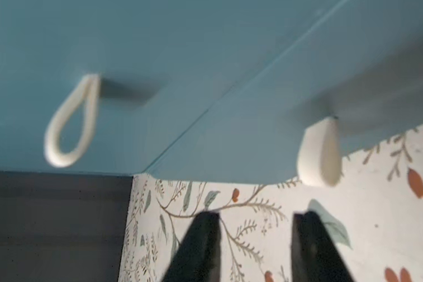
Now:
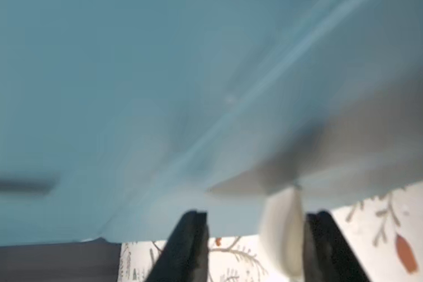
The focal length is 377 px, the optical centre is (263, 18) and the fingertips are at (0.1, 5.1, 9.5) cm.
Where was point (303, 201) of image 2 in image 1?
[338, 130]
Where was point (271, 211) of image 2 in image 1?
[310, 138]
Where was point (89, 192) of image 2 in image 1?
[179, 103]
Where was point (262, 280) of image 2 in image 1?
[280, 224]
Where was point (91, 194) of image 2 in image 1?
[180, 105]
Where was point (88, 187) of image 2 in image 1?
[181, 97]
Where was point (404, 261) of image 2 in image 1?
[414, 189]
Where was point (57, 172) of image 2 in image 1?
[164, 77]
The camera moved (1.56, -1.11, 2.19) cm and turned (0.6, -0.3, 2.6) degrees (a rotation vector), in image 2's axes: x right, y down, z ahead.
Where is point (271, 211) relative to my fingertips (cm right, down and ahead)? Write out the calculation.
Match in image 1: (310, 138)
Lens distortion: small
With the camera's turn undone = (310, 138) rotated by (-0.6, 0.3, -2.6) degrees = (318, 140)
Disparity in y = 140 - 211 = -71 px
Pixels from centre = 140 - 18 = 122 px
Depth = (focal length · move down - pixels from centre · move ahead) / disparity = (377 · (-1.11) - 122 · 2.19) / (-71) = (-418.47 - 267.18) / (-71) = -685.65 / (-71) = 9.7 cm
Right of the camera ≈ 0.2 cm
Down from the camera ≈ 4.6 cm
From the fingertips = (right, down, depth) - fingertips = (0.2, 4.6, 9.7) - (0.1, 5.1, 9.5) = (0.1, -0.5, 0.2) cm
Would the fingertips close on that exact spot? yes
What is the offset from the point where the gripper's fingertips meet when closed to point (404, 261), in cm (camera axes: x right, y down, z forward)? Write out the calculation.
Match in image 1: (414, 189)
Lens distortion: small
With the camera's turn undone = (414, 189) rotated by (-0.6, 0.3, -2.6) degrees = (425, 187)
Disparity in y = 187 - 261 = -74 px
Pixels from centre = 187 - 18 = 169 px
Depth = (focal length · move down - pixels from centre · move ahead) / disparity = (377 · (-1.11) - 169 · 2.19) / (-74) = (-418.47 - 370.11) / (-74) = -788.58 / (-74) = 10.7 cm
Right of the camera ≈ 4.0 cm
Down from the camera ≈ 6.5 cm
From the fingertips = (right, down, depth) - fingertips = (4.0, 6.5, 10.7) - (0.1, 5.1, 9.5) = (3.9, 1.4, 1.2) cm
Would the fingertips close on that exact spot? maybe
